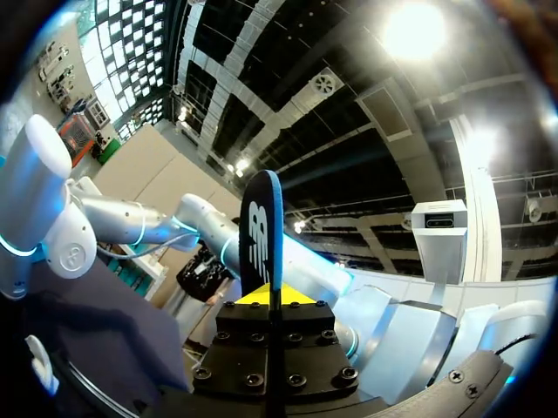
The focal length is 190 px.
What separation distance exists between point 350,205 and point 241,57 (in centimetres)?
600.7

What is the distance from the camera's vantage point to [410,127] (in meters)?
3.094

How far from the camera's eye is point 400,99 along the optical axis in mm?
2750

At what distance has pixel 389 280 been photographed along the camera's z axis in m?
2.347

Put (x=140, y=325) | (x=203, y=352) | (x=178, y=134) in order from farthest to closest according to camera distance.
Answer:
(x=178, y=134) > (x=203, y=352) > (x=140, y=325)

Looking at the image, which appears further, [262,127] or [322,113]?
[262,127]

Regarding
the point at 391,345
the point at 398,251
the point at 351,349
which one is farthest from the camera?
the point at 398,251

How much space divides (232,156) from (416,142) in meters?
6.888

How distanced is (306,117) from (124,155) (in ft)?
15.103

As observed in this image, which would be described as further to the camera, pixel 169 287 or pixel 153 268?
pixel 169 287

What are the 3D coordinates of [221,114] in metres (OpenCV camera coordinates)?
(-2.073, -3.694, 5.951)

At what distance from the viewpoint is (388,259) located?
637.2 cm

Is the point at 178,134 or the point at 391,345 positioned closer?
the point at 391,345

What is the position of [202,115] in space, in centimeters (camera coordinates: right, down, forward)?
(-312.4, -410.4, 647.0)

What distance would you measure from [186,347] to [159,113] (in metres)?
9.019

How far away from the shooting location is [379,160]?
4290 millimetres

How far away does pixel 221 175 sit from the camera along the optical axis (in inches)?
336.36

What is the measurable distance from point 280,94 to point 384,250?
260.87 inches

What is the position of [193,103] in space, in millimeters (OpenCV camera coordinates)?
(-3500, -4630, 6149)

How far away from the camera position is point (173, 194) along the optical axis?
6.595ft

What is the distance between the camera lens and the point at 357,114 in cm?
385.1

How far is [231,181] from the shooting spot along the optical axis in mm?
8542

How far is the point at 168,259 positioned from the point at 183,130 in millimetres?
7619
